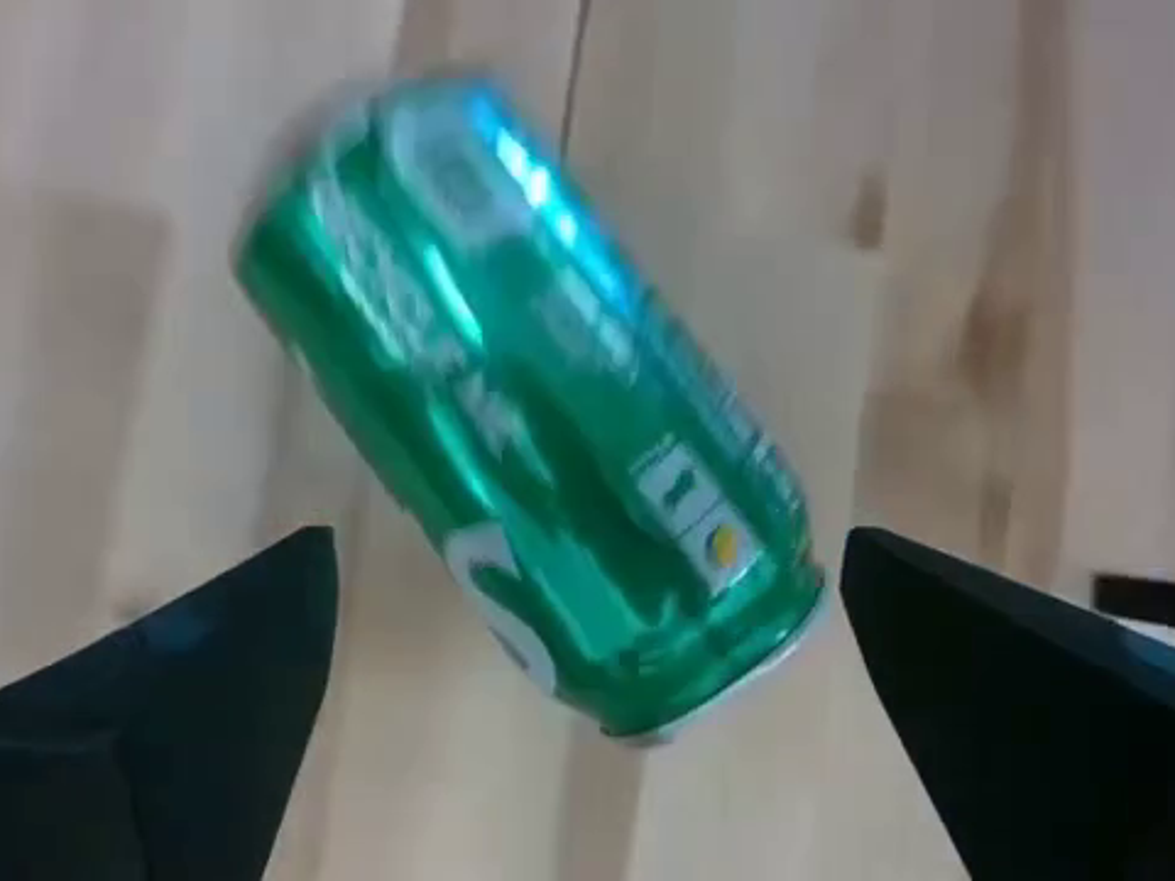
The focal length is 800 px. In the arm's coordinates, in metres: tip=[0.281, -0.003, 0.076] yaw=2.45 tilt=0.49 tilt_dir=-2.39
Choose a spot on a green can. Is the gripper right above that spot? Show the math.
Green can: at (544, 417)
Spot straight below the gripper: (593, 566)
Error right in the image ≈ -0.009 m
Error up in the image ≈ 0.025 m
Image right, in the arm's axes = (cos(yaw), sin(yaw)) = (cos(2.45), sin(2.45)) = (-0.770, 0.638)
Image up, in the arm's axes = (-sin(yaw), cos(yaw)) = (-0.638, -0.770)
Move = error right × image right + error up × image up = -0.009 × (-0.770, 0.638) + 0.025 × (-0.638, -0.770) = (-0.009, -0.025) m
New position = tip + move = (0.281, -0.003) + (-0.009, -0.025) = (0.272, -0.028) m
Length of the move = √((-0.009)² + (-0.025)²) = 0.027 m
Lined up (within 0.02 m)? 0.027 ≥ 0.02, so no
